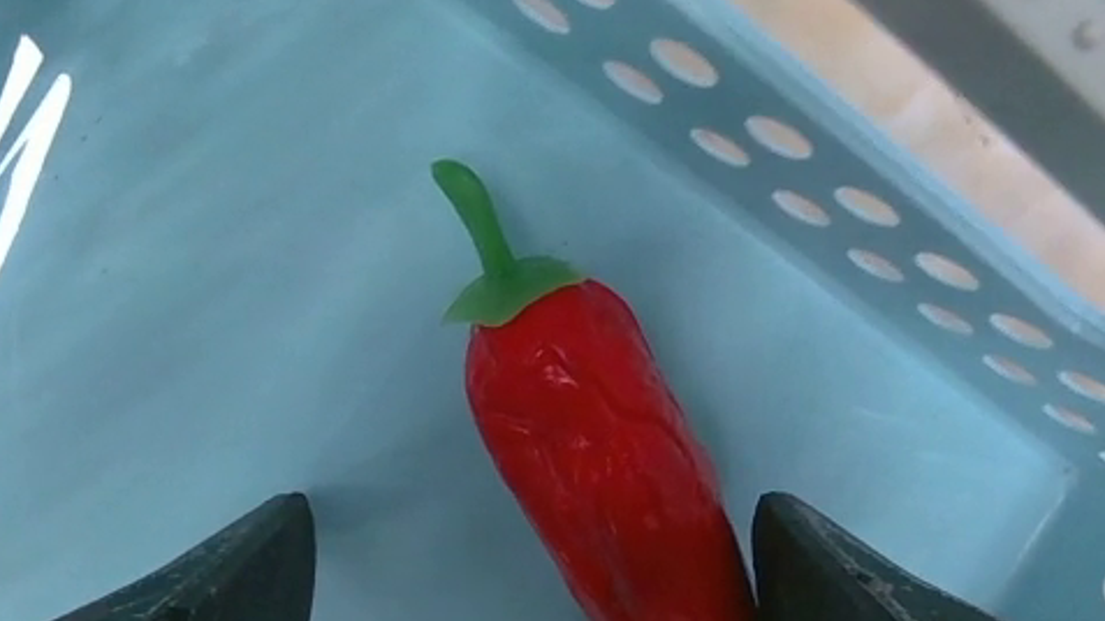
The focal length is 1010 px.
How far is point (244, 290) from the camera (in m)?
0.14
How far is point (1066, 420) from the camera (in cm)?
15.8
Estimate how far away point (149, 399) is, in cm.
14.1
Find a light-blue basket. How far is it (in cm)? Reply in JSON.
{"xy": [22, 269], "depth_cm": 13.4}
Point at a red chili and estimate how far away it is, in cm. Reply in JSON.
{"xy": [596, 450], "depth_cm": 13.1}
